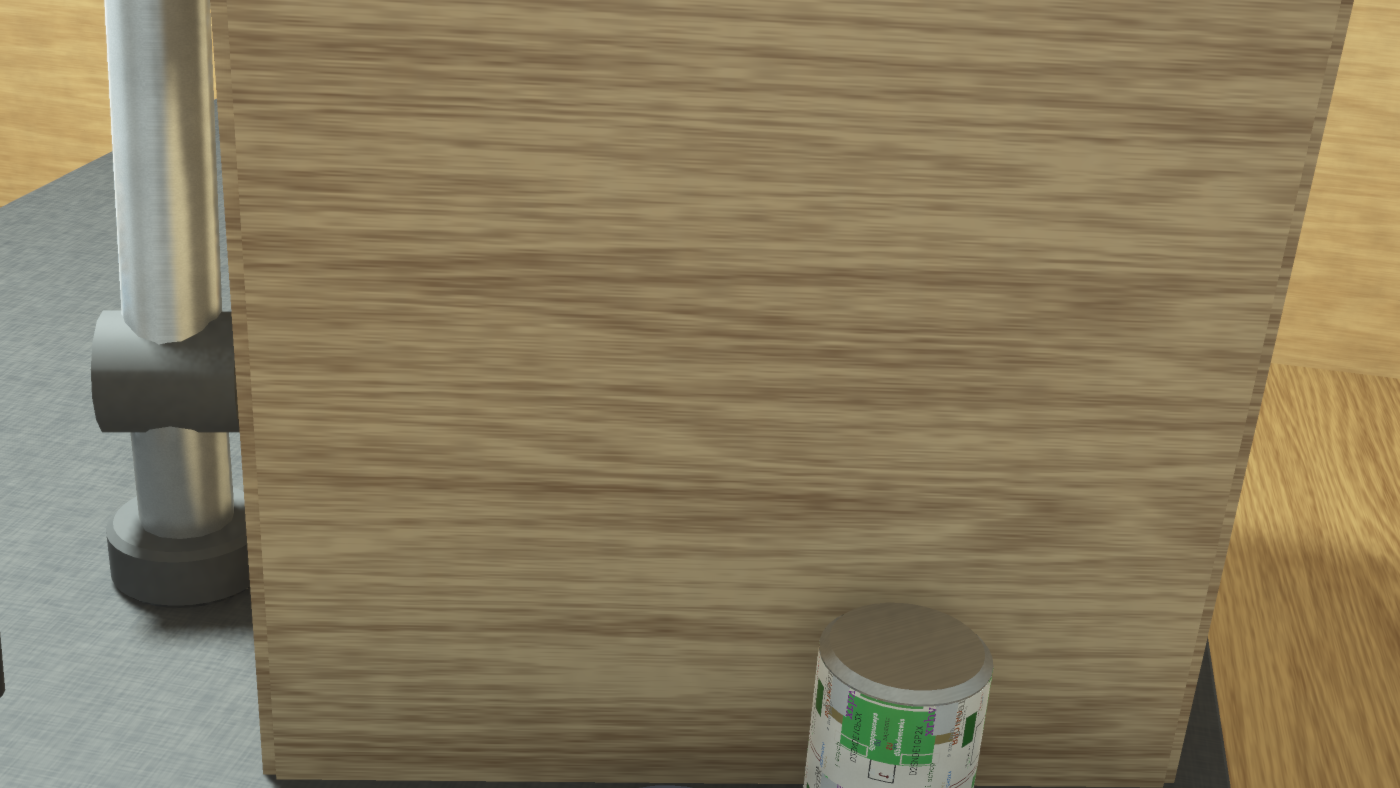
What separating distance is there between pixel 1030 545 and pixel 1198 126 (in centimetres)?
19.8

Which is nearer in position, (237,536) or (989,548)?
(989,548)

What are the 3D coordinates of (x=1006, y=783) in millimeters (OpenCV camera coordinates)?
(148, 188, 772)

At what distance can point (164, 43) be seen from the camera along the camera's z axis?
2.580 feet

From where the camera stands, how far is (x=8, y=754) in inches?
29.51

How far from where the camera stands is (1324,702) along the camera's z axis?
6.970ft

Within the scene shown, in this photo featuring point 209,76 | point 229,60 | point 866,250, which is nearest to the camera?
point 229,60

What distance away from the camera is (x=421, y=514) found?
69.0cm

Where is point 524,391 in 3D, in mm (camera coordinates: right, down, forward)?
(-73, -1, 668)

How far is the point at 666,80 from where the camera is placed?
616 mm

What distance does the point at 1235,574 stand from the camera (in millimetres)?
2416

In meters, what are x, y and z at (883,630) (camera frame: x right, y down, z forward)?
(0.079, 0.102, 0.689)

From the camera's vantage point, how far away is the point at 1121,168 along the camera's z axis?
643 millimetres

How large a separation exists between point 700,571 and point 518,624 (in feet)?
0.280

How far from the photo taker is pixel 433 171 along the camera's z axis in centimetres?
62.6

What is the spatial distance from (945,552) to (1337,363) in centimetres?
269.9

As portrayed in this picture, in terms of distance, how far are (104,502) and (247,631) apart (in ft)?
0.575

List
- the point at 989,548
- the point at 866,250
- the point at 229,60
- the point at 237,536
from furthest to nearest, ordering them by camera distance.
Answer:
1. the point at 237,536
2. the point at 989,548
3. the point at 866,250
4. the point at 229,60

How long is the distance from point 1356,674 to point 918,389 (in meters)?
1.754

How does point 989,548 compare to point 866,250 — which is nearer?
point 866,250

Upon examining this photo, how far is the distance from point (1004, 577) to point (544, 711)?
8.62 inches

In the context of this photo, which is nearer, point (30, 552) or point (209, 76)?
point (209, 76)

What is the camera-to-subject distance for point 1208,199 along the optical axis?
0.651 m
